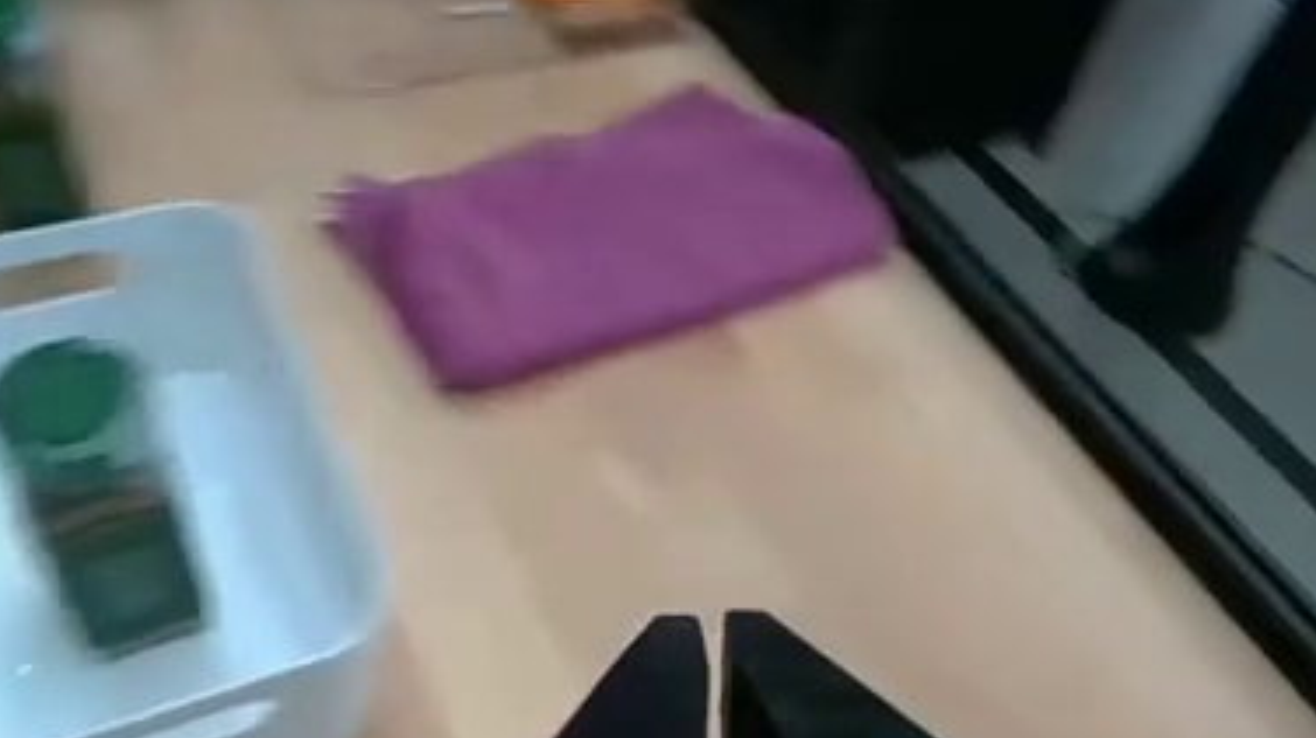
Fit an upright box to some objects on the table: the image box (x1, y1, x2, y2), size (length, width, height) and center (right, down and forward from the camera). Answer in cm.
1. purple folded cloth: [329, 87, 892, 392]; [23.2, 12.8, 2.4]; [-1.7, -6.4, 53.4] cm

